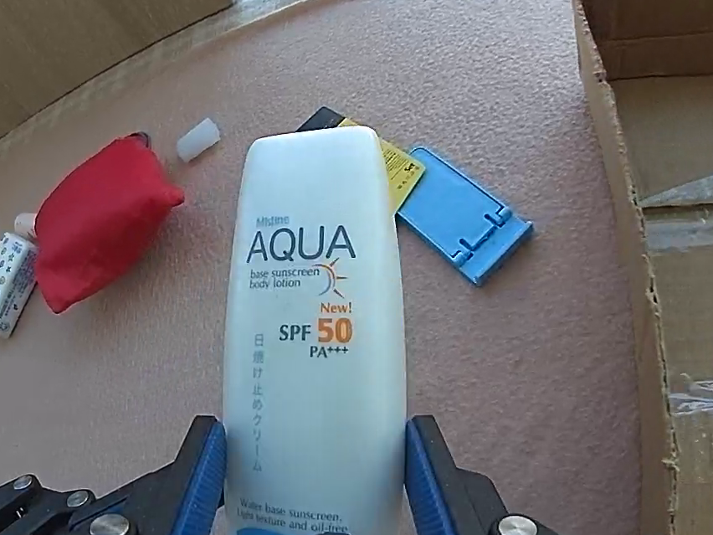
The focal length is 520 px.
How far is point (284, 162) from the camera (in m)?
0.129
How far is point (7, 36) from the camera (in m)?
0.422
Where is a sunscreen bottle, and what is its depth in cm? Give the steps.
Location: (315, 344)
Endpoints: (223, 401), (404, 401)
Size in the image = 404 − 223 = 181 px
True size ≈ 4.3 cm
Distance = focal length × true size / size in the image = 520 × 4.3 / 181 = 12.4 cm
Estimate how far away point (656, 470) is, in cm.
12.1
